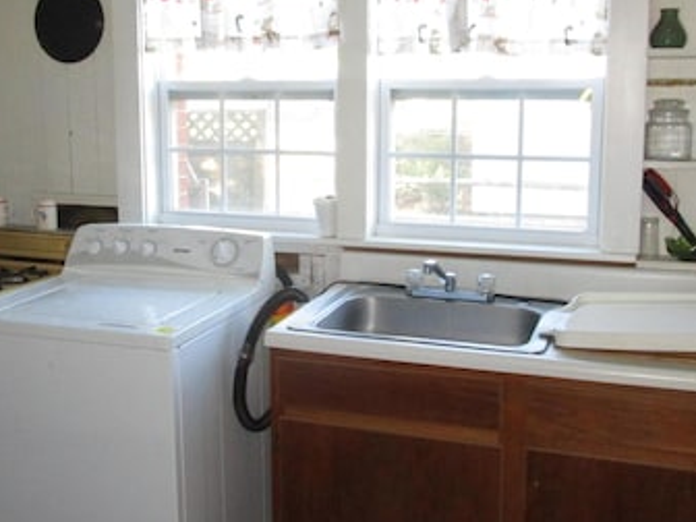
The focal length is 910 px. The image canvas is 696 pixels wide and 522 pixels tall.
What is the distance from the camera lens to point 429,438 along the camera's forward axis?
2357 mm

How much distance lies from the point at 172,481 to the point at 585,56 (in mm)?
1726

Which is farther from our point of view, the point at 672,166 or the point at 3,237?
the point at 3,237

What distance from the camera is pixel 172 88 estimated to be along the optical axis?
126 inches

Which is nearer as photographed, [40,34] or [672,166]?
[672,166]

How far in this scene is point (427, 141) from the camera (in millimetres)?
2986

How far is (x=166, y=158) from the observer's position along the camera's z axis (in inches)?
128

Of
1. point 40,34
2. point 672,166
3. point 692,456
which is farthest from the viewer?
point 40,34

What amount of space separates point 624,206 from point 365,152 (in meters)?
0.79

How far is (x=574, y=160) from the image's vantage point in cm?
285

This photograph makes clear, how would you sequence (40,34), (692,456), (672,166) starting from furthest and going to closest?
(40,34)
(672,166)
(692,456)

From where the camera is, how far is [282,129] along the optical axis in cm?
313

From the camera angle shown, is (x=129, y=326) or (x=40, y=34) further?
(x=40, y=34)

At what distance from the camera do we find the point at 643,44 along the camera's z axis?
8.48 feet

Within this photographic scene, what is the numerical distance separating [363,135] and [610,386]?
1123mm

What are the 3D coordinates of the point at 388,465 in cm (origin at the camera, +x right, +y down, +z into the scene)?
(10, 53, 240)

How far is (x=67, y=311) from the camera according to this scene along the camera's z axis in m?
2.50

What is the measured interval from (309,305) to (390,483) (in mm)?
559

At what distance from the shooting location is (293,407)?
246 cm

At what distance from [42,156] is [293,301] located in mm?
1258

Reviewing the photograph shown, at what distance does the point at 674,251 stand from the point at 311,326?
1074 mm

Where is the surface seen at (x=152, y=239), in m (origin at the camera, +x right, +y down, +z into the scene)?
(-0.64, -0.07, 2.93)

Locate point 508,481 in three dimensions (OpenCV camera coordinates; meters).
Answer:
(0.39, 0.54, 2.32)
